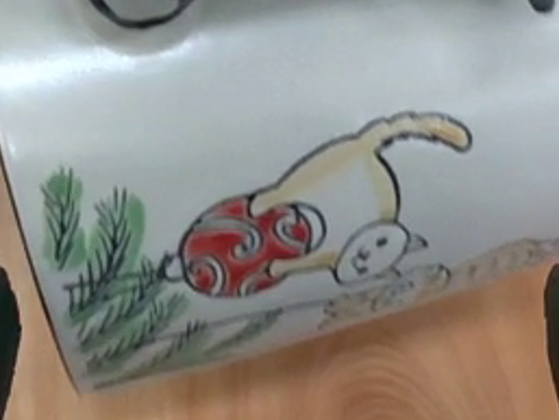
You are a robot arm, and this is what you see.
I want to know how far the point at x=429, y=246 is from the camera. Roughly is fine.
about 16 cm
